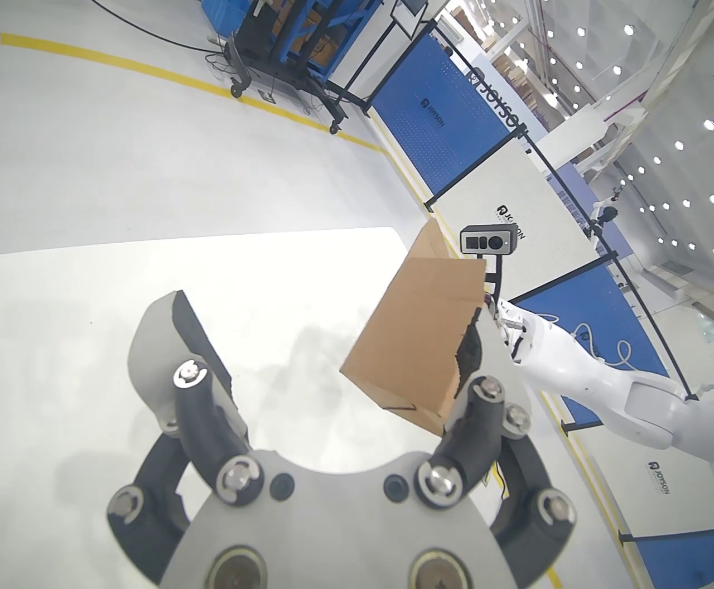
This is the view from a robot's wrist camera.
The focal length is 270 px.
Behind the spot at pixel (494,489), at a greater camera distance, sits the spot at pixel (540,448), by 0.63 m.
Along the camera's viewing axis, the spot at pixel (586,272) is 2.37 m out.
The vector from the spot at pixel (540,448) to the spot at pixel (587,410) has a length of 0.91 m.
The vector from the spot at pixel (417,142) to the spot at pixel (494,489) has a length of 3.37 m.
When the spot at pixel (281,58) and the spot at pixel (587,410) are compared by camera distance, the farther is the spot at pixel (587,410).
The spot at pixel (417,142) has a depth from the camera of 3.09 m.
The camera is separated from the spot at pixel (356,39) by 2.49 m.
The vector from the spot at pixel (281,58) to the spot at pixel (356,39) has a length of 1.06 m.
